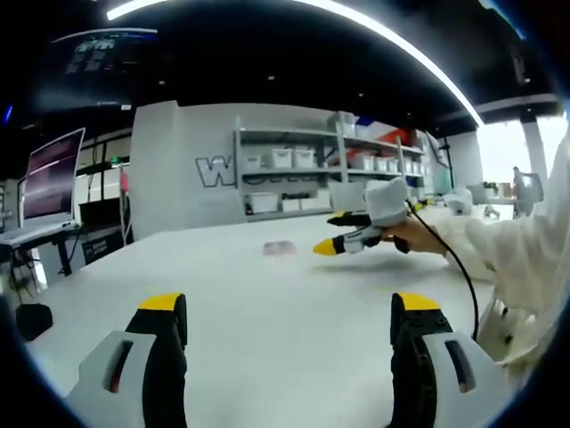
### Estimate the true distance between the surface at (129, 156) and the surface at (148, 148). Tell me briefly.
1.1 ft

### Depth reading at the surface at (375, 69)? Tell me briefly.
That's 6.7 ft.

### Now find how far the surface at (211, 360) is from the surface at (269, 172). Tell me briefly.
About 7.7 ft apart.

